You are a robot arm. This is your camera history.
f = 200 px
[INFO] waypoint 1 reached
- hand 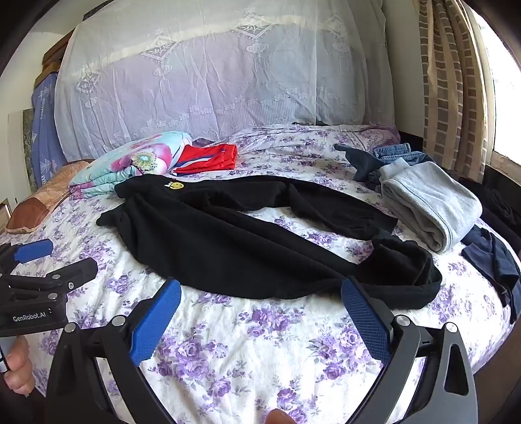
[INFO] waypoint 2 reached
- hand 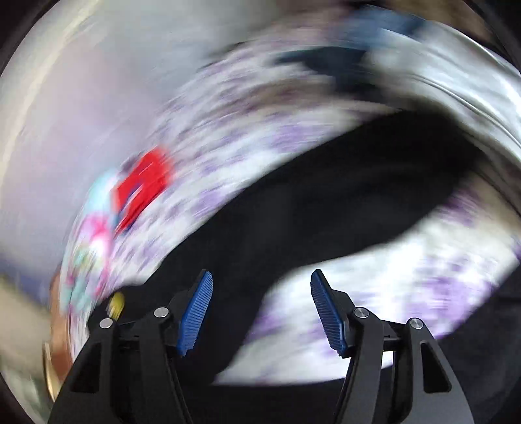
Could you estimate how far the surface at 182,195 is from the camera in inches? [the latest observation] 13.6
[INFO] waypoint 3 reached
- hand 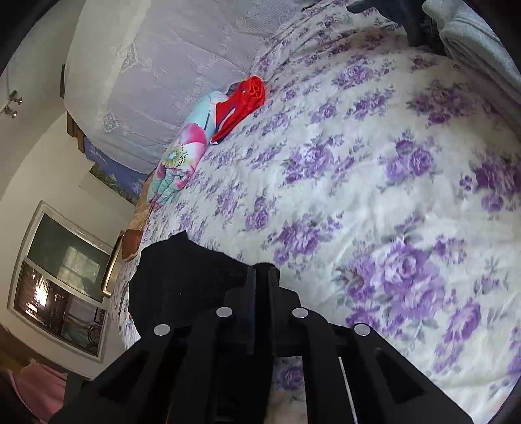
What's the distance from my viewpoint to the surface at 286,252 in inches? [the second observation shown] 7.0
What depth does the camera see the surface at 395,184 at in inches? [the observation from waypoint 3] 4.7
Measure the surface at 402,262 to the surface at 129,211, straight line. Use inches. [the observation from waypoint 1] 19.5
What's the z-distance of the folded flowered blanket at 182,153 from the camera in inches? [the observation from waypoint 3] 22.5
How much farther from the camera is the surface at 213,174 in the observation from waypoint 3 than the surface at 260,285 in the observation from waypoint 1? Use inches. 9.0
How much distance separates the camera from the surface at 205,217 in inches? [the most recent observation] 14.4
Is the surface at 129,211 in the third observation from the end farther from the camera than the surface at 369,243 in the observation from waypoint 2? Yes
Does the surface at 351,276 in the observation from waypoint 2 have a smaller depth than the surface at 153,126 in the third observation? Yes
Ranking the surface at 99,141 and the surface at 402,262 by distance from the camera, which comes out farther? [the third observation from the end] surface at 99,141
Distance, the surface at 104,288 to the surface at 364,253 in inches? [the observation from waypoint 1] 15.9
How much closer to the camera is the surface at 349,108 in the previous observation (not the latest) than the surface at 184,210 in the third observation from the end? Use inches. 5.5
